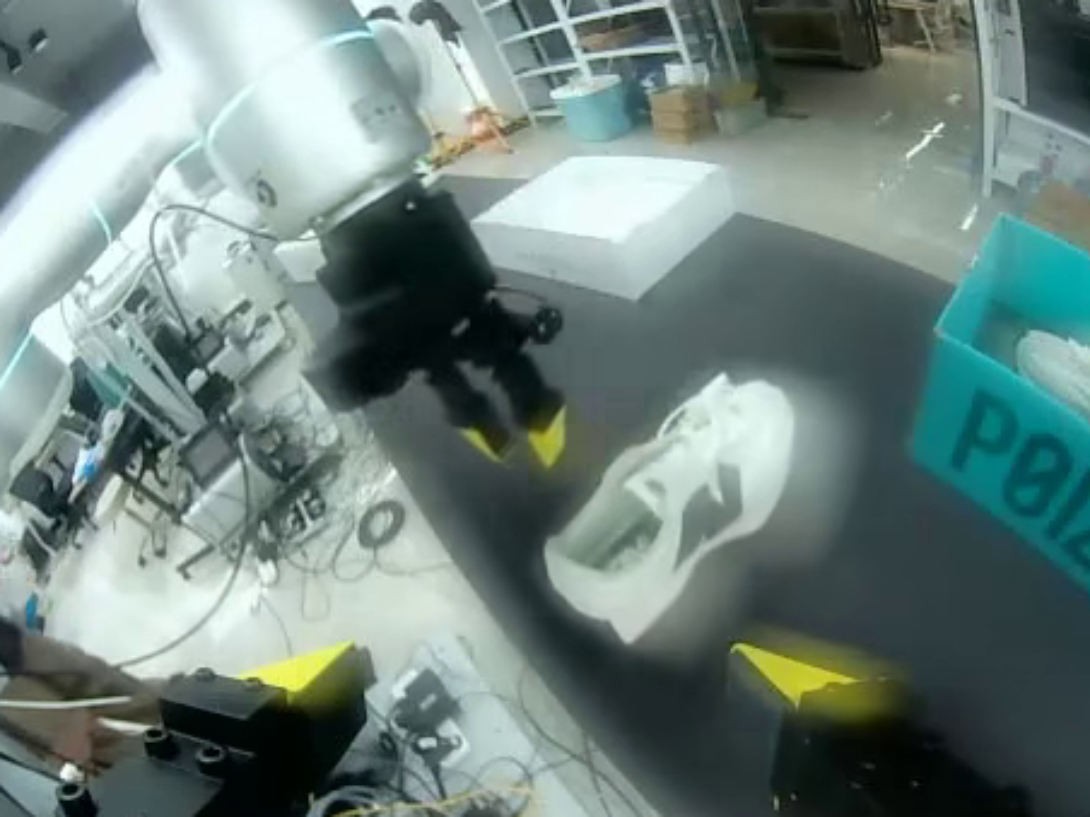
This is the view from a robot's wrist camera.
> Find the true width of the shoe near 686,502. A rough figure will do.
12 cm.
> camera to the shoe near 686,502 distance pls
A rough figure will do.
39 cm.
